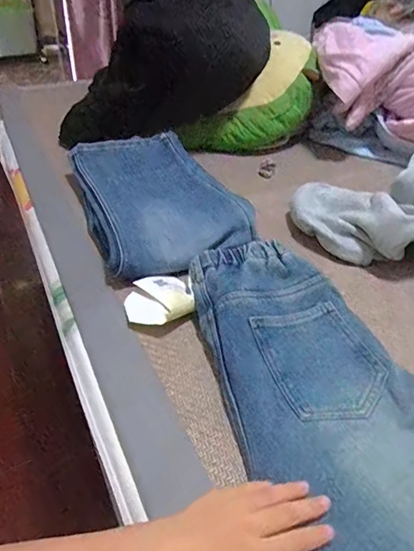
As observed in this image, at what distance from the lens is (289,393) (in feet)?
1.49

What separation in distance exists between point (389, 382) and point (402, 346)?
89mm

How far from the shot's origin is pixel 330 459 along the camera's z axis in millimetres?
408

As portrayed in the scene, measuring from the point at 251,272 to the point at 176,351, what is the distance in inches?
5.18

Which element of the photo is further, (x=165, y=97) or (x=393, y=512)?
(x=165, y=97)

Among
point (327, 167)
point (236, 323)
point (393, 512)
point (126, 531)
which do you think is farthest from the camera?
point (327, 167)

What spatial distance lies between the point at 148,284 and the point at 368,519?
0.36 meters

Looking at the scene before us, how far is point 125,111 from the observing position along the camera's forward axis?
3.155ft

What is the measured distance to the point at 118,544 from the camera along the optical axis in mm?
319

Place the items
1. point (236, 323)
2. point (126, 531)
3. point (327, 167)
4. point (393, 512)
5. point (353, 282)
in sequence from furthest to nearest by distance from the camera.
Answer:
point (327, 167)
point (353, 282)
point (236, 323)
point (393, 512)
point (126, 531)

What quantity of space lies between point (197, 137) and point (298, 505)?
78.5cm

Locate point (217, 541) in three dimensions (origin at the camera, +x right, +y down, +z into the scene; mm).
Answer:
(7, 189, 328)

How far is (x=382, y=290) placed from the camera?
62.7 centimetres

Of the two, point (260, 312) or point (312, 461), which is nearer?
point (312, 461)

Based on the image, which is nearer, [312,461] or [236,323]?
[312,461]

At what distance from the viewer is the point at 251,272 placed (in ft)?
1.79

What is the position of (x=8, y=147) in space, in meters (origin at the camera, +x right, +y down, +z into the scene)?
(-0.518, -0.335, 1.112)

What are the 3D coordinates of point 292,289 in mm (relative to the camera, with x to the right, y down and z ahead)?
(103, 16, 548)

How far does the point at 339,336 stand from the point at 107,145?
57.0 centimetres

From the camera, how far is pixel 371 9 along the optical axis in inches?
93.22

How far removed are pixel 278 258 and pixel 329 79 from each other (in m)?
0.57

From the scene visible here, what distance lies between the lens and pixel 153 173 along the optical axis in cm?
77.6

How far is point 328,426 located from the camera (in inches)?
17.10
